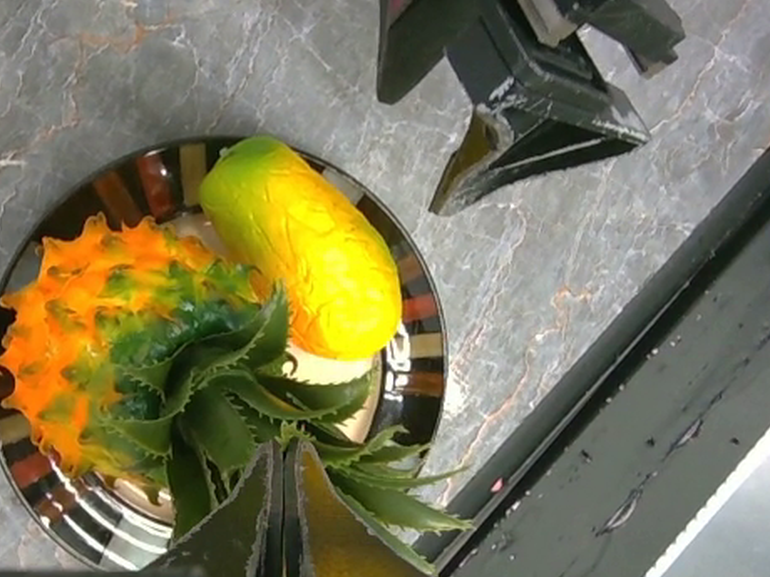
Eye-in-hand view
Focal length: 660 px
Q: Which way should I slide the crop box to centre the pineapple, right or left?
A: left
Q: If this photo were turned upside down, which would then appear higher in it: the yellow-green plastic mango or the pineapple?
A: the pineapple
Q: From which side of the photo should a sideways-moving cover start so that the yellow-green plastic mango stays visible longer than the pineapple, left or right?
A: left
